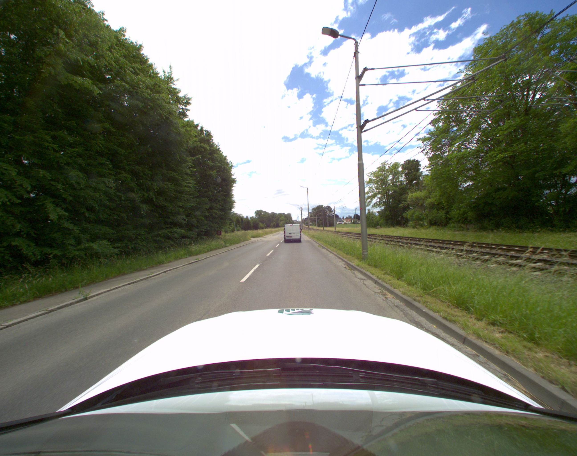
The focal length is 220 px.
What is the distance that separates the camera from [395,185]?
46.9 metres

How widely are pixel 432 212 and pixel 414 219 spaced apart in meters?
5.98

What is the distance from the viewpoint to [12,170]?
628 cm

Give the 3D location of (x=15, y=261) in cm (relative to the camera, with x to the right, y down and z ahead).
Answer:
(-943, 116, 734)

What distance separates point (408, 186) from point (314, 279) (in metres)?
48.5

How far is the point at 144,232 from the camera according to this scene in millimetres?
12766

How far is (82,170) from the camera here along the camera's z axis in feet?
30.4

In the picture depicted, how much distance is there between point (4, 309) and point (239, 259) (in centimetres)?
746

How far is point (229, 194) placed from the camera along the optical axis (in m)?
28.1

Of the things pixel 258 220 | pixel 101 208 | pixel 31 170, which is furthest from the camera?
pixel 258 220

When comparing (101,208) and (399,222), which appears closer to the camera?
(101,208)

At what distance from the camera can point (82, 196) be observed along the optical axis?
28.8 ft

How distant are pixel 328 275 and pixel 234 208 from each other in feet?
82.5

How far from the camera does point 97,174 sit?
9794 mm

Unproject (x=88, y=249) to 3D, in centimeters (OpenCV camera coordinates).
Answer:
(-887, 99, 937)

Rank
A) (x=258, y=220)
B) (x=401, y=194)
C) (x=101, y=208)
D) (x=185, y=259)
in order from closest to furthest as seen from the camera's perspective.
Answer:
(x=101, y=208) → (x=185, y=259) → (x=401, y=194) → (x=258, y=220)

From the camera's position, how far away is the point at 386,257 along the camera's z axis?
7092mm

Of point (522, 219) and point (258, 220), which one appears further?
point (258, 220)

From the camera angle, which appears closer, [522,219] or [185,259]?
[185,259]

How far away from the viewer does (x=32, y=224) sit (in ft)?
25.7

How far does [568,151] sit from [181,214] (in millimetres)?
27094

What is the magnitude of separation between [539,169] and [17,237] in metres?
30.7

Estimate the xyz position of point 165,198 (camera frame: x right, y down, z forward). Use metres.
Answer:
(-8.75, -1.95, 14.85)
